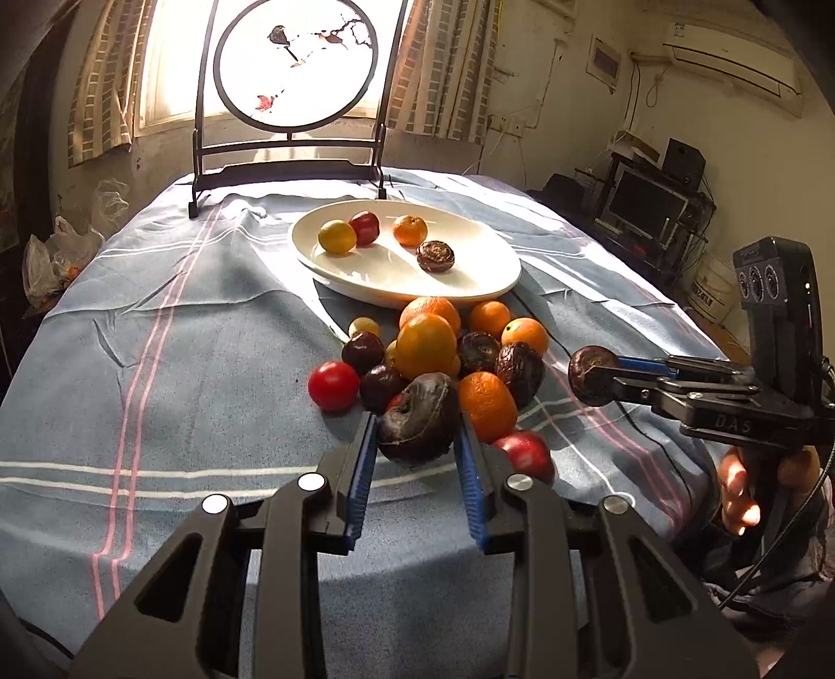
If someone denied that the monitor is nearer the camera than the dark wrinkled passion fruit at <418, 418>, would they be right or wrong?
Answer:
right
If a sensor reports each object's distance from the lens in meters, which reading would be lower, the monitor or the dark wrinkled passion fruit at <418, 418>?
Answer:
the dark wrinkled passion fruit
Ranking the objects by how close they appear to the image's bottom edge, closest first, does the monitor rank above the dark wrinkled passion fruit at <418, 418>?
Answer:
no
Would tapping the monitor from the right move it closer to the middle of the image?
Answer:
yes
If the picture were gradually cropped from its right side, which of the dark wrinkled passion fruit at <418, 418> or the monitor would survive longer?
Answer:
the dark wrinkled passion fruit
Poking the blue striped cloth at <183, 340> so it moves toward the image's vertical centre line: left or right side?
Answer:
left
